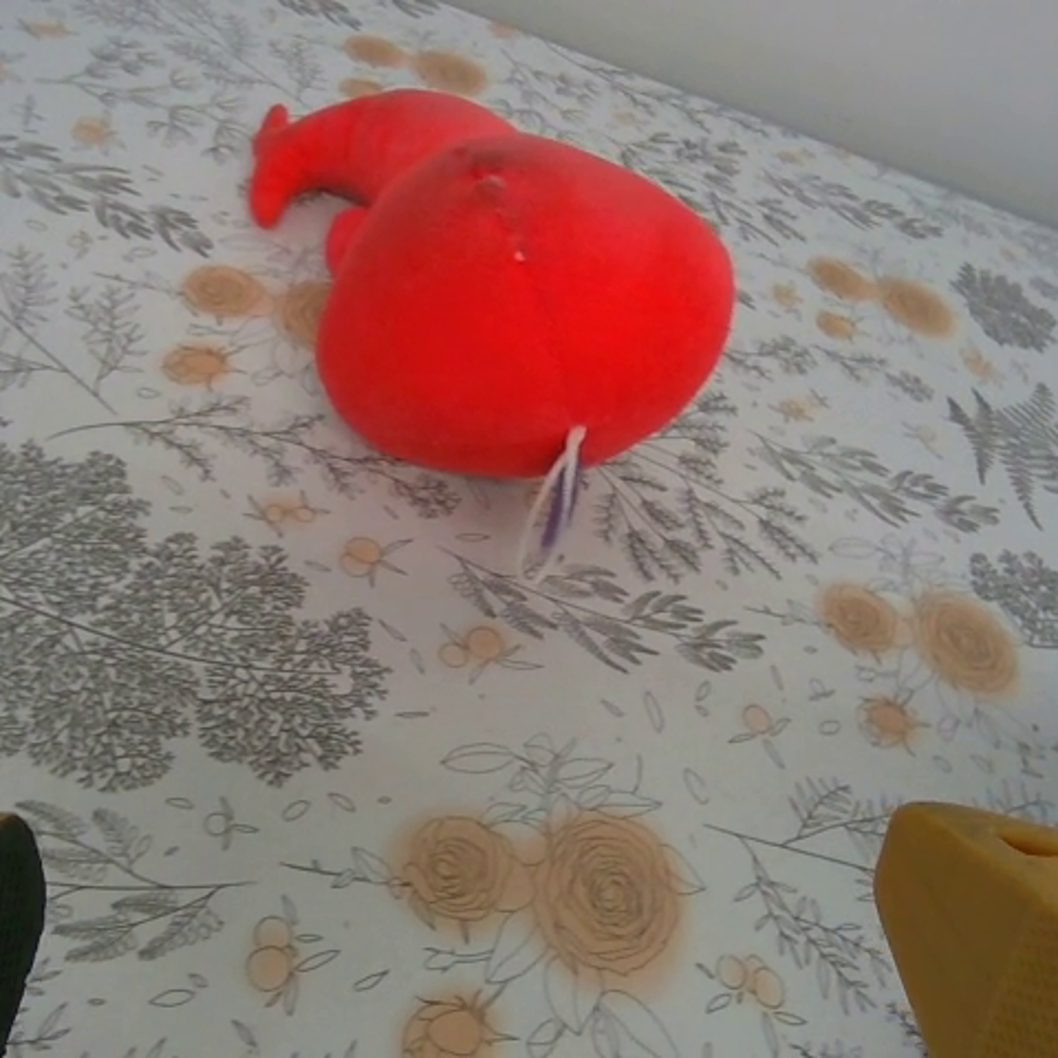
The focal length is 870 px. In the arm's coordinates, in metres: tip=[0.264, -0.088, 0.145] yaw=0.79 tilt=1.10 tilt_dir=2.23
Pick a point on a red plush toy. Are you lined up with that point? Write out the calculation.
Red plush toy: at (527, 314)
Going straight down, the gripper lands at: (312, 1024)
Gap right in the picture ≈ 0.033 m
Gap up in the picture ≈ 0.154 m
Picture right, in the arm's axes = (cos(yaw), sin(yaw)) = (cos(0.79), sin(0.79)) = (0.704, 0.710)
Picture up, in the arm's axes = (-sin(yaw), cos(yaw)) = (-0.710, 0.704)
Move = gap right × picture right + gap up × picture up = 0.033 × (0.704, 0.710) + 0.154 × (-0.710, 0.704) = (-0.086, 0.132) m
Target = tip + move = (0.264, -0.088) + (-0.086, 0.132) = (0.178, 0.044) m
Length of the move = √((-0.086)² + 0.132²) = 0.158 m
Lined up (within 0.02 m)? 0.158 ≥ 0.02, so no
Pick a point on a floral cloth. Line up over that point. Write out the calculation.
Floral cloth: at (366, 792)
Going straight down, the gripper lands at: (312, 1024)
Gap right in the picture ≈ 0.009 m
Gap up in the picture ≈ 0.056 m
Picture right, in the arm's axes = (cos(yaw), sin(yaw)) = (cos(0.79), sin(0.79)) = (0.704, 0.710)
Picture up, in the arm's axes = (-sin(yaw), cos(yaw)) = (-0.710, 0.704)
Move = gap right × picture right + gap up × picture up = 0.009 × (0.704, 0.710) + 0.056 × (-0.710, 0.704) = (-0.033, 0.046) m
Target = tip + move = (0.264, -0.088) + (-0.033, 0.046) = (0.231, -0.042) m
Length of the move = √((-0.033)² + 0.046²) = 0.057 m
Already lined up (within 0.02 m)? 0.057 ≥ 0.02, so no
